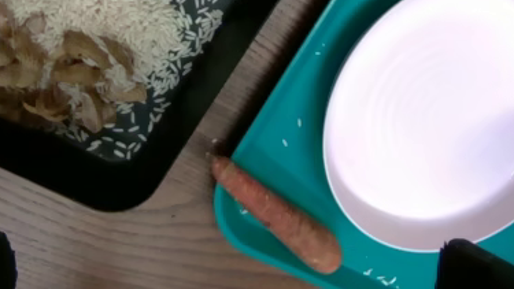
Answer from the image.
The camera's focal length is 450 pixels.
What is the current distance between the fingertips and the carrot?
1: 8.6 centimetres
2: 19.1 centimetres
3: 12.8 centimetres
4: 5.8 centimetres
2
How far past the fingertips, in the pointing direction, is the white plate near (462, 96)?
1: 36.2 centimetres
2: 19.1 centimetres
2
How far do I need to slide sideways to line up with the white plate?
1: right by 15.4 centimetres
2: left by 15.4 centimetres
1
